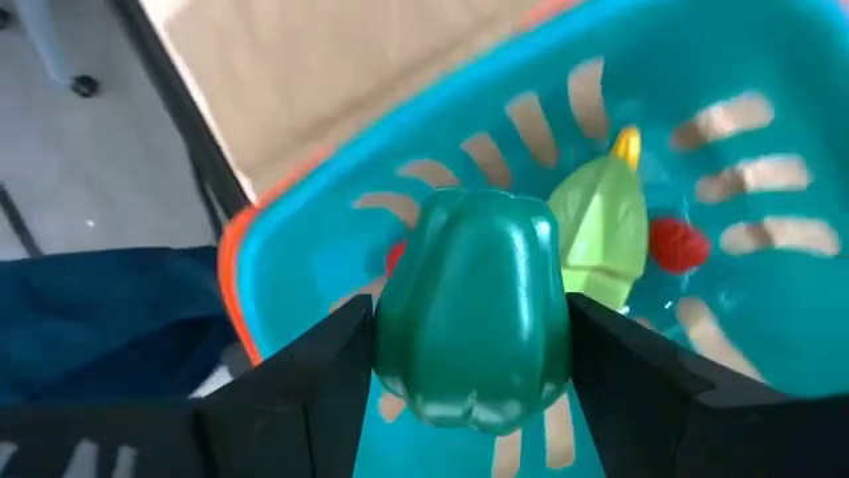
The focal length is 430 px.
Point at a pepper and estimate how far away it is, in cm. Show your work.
Position in the image: (472, 345)
Endpoints: (470, 427), (479, 192)
Size in the image = √((479 − 470)² + (427 − 192)²) = 235 px
Actual size ≈ 5.0 cm
Distance = focal length × actual size ÷ size in the image = 430 × 5.0 ÷ 235 = 9.1 cm
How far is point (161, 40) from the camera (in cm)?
27.0
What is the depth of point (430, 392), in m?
0.09
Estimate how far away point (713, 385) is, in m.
0.06
